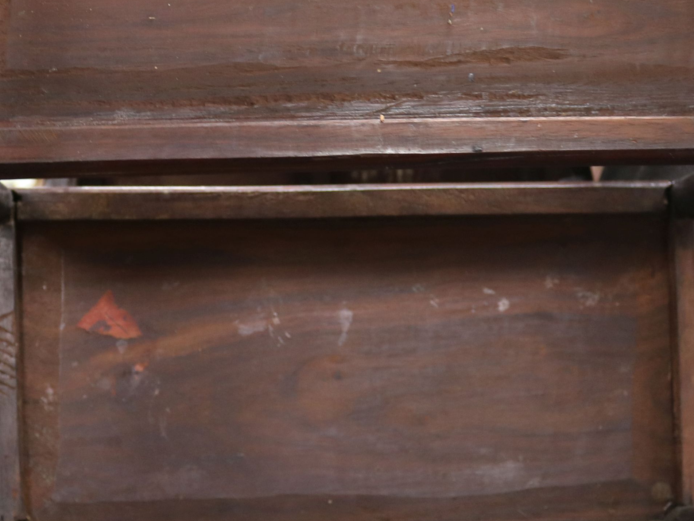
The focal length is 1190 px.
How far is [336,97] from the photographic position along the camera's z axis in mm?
731

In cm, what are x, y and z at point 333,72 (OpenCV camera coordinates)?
(-1, -12, 73)

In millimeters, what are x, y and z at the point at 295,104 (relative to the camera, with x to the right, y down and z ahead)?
(-32, -96, 727)

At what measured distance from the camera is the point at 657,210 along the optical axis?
84 centimetres

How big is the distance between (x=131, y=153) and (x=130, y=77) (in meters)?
0.07

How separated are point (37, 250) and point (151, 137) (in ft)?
0.52

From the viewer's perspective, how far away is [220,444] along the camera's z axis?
2.62ft

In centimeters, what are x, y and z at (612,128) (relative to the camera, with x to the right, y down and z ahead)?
(16, -8, 70)

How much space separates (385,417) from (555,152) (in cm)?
23

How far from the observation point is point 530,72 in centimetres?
74

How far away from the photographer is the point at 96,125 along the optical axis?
0.69 metres

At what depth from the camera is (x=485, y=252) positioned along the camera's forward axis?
0.82 metres

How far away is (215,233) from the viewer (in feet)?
2.64

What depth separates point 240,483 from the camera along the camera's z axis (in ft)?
2.62

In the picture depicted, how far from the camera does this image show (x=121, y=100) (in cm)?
72

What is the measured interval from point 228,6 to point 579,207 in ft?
0.91

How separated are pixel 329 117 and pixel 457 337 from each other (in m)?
0.19

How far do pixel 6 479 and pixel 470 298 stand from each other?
330mm
